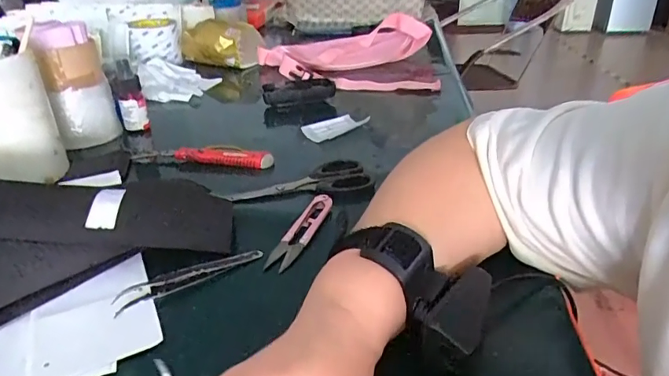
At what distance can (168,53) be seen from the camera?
869 millimetres

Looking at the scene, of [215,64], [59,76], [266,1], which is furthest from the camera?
[266,1]

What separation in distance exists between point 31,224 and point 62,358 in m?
0.112

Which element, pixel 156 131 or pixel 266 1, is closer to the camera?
pixel 156 131

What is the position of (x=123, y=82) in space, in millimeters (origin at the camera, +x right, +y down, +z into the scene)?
(-269, -134, 595)

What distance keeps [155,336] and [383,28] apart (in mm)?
791

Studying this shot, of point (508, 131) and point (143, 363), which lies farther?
point (508, 131)

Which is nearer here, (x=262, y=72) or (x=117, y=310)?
(x=117, y=310)

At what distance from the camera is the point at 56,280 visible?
340 mm

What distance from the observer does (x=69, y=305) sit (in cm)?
33.2

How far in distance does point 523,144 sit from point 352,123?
31.7 cm

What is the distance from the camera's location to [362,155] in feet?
2.126

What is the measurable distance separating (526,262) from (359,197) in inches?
6.47

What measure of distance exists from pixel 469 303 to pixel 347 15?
1007 mm

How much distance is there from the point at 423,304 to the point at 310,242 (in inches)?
5.46

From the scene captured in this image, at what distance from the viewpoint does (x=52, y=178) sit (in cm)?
48.2

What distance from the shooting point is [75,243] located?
35.0cm

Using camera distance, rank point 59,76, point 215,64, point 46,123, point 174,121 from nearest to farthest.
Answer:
point 46,123 → point 59,76 → point 174,121 → point 215,64

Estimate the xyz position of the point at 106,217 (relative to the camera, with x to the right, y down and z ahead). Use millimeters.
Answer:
(-177, 23, 363)

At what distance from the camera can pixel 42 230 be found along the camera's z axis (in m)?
0.344

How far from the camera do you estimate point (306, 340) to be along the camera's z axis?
0.719 ft

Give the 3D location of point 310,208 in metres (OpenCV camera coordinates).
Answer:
(-0.022, 0.018, 0.425)

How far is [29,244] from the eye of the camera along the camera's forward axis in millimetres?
337
